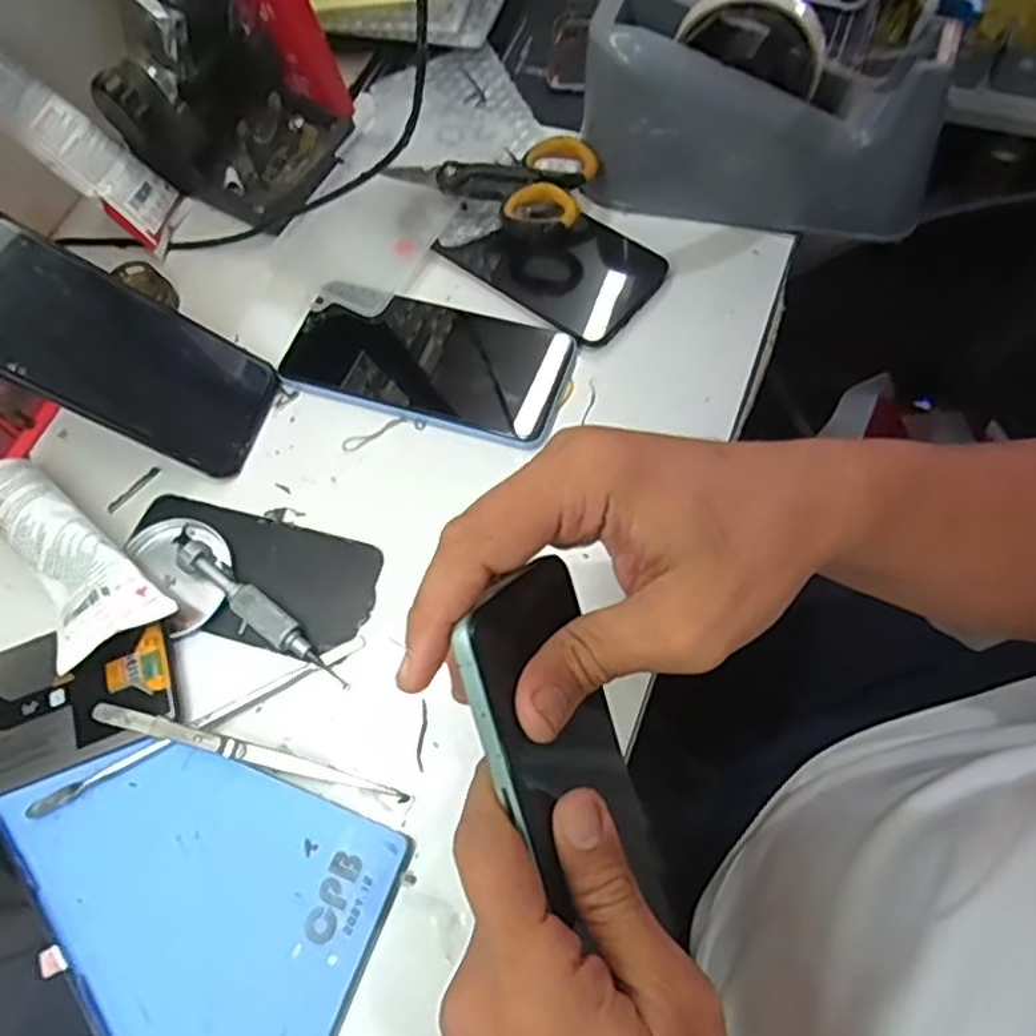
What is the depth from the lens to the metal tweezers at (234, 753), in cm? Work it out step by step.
Edges: (94, 709), (411, 799)
Real span parallel to the image plane ≈ 15.5 cm
Span in pixels = √((411 - 94)² + (799 - 709)²) = 330 px
Focal length ≈ 760 px
Distance = focal length × real span / span in pixels = 760 × 15.5 / 330 = 35.7 cm
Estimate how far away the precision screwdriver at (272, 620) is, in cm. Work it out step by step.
Edges: (176, 539), (346, 689)
Real span parallel to the image plane ≈ 11.6 cm
Span in pixels = √((346 - 176)² + (689 - 539)²) = 227 px
Distance = focal length × real span / span in pixels = 760 × 11.6 / 227 = 38.8 cm
